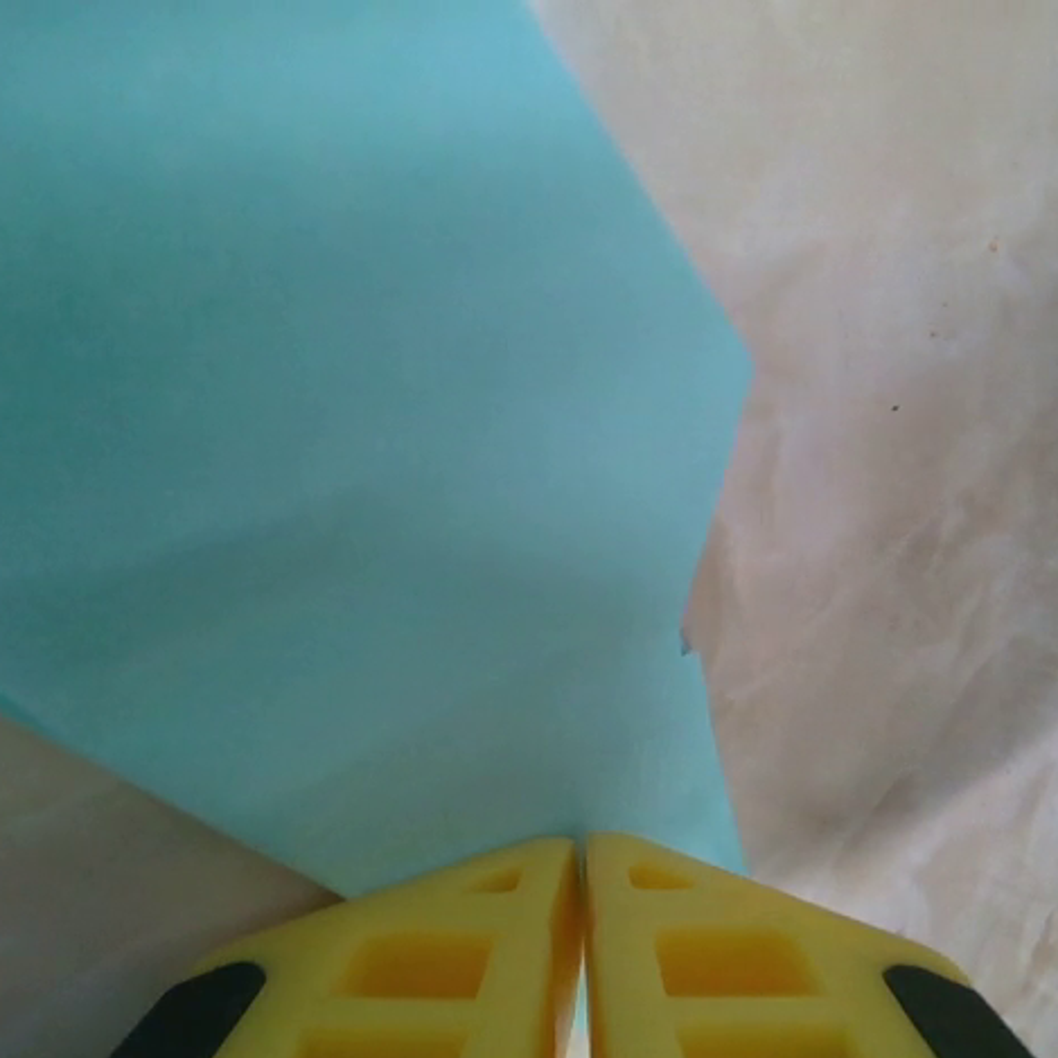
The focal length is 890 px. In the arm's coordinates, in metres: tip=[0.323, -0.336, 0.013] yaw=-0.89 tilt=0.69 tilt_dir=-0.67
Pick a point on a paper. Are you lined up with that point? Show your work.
Paper: pixel (310, 407)
Where the gripper would land if lowered straight down: (571, 871)
Offset right in the picture ≈ -0.024 m
Offset up in the picture ≈ 0.052 m
Picture right, in the arm's axes = (cos(yaw), sin(yaw)) = (cos(-0.89), sin(-0.89)) = (0.629, -0.777)
Picture up, in the arm's axes = (-sin(yaw), cos(yaw)) = (0.777, 0.629)
Move = offset right × picture right + offset up × picture up = -0.024 × (0.629, -0.777) + 0.052 × (0.777, 0.629) = (0.025, 0.051) m
Target = tip + move = (0.323, -0.336) + (0.025, 0.051) = (0.348, -0.285) m
Distance to move = √(0.025² + 0.051²) = 0.057 m
Lined up (within 0.02 m)? 0.057 ≥ 0.02, so no
